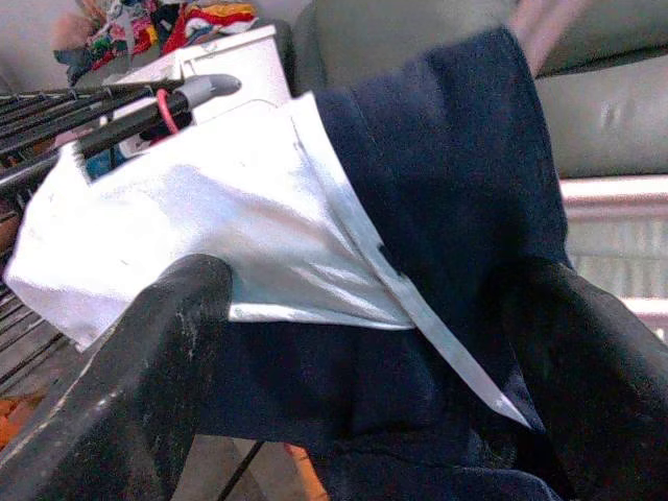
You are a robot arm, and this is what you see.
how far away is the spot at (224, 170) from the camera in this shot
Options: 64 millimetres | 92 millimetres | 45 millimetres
92 millimetres
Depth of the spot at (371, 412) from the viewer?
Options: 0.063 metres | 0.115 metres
0.115 metres
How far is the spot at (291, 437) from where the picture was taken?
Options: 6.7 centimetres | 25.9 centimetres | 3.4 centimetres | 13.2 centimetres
13.2 centimetres
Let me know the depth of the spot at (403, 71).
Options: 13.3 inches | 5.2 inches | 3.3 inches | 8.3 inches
3.3 inches
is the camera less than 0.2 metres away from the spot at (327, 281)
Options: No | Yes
Yes
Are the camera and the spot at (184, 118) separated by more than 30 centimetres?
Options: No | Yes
Yes
